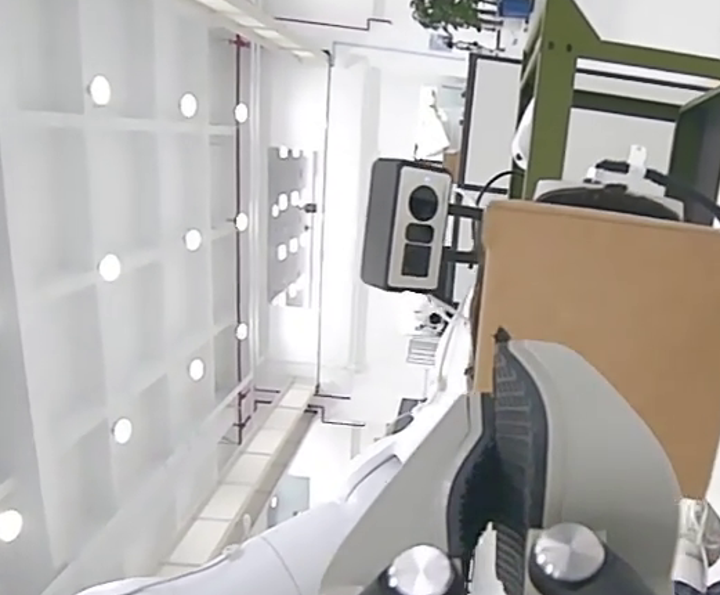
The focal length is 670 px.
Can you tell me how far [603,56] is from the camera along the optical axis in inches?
33.60

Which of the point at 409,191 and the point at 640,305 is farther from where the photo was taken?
the point at 409,191

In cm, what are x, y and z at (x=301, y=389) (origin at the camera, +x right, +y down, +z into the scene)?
(-62.5, 99.0, 730.0)

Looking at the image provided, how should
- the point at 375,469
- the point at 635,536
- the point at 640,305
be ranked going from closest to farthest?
the point at 635,536
the point at 640,305
the point at 375,469

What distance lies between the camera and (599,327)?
0.194 m

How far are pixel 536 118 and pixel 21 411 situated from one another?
4.904 meters

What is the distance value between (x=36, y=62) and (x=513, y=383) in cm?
578.6

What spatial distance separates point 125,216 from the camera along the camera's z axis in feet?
20.052

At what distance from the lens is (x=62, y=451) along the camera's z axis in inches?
213.02

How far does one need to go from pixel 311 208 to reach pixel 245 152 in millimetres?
908

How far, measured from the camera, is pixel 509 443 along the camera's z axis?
10.4 cm

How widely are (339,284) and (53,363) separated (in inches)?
109.07

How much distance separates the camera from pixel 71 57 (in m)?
5.504

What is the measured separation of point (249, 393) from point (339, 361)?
3.674 ft

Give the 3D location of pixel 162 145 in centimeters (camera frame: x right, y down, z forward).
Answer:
(-171.0, -130.6, 657.9)

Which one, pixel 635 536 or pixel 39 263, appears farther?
pixel 39 263

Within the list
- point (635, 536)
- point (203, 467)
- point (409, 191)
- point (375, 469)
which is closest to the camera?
point (635, 536)

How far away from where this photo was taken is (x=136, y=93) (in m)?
6.206

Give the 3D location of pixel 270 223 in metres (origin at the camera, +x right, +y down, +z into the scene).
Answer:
(-0.924, -0.749, 7.523)

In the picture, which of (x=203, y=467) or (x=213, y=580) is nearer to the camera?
(x=213, y=580)

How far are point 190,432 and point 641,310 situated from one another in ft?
23.210

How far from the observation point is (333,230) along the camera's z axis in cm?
721.6

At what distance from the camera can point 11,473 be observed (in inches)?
197.89
